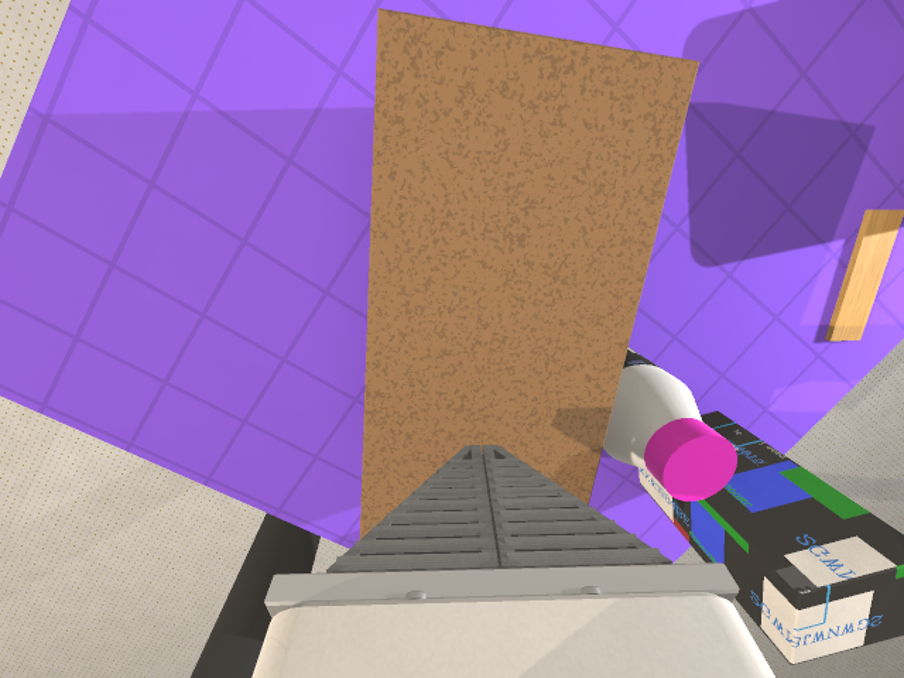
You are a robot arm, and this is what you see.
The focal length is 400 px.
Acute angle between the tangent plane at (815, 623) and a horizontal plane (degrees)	0
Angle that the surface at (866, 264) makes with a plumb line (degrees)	90
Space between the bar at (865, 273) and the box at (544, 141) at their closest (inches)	8
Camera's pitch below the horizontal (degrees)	71
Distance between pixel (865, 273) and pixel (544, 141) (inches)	11
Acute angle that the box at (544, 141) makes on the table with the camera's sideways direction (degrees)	84
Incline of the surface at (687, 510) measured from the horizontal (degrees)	90
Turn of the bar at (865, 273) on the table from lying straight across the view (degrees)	90
